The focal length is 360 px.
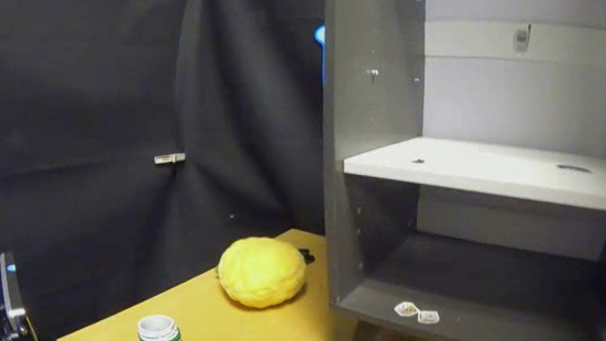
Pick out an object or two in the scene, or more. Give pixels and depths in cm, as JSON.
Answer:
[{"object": "cabinet", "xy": [496, 117], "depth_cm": 48.7}]

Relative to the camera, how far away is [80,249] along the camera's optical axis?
0.779m

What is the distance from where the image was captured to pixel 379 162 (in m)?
0.362

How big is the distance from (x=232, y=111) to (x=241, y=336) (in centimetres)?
71.6

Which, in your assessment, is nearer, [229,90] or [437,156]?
[437,156]

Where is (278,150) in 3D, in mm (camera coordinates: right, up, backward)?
(-66, 63, -953)

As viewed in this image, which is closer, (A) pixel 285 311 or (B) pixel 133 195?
(A) pixel 285 311

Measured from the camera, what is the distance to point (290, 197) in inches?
38.01

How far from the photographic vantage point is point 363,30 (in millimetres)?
386

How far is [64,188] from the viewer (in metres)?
0.744

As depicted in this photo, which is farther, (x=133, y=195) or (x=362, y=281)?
(x=133, y=195)

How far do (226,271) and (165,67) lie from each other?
76.3cm

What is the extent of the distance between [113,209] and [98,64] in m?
0.453

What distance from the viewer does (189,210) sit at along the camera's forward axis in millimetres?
1099

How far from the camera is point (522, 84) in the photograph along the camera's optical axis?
455 mm

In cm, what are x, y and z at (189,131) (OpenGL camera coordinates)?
(-36.4, 14.2, -108.2)

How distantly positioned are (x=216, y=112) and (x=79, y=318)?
0.820m

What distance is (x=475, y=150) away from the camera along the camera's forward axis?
1.414 feet
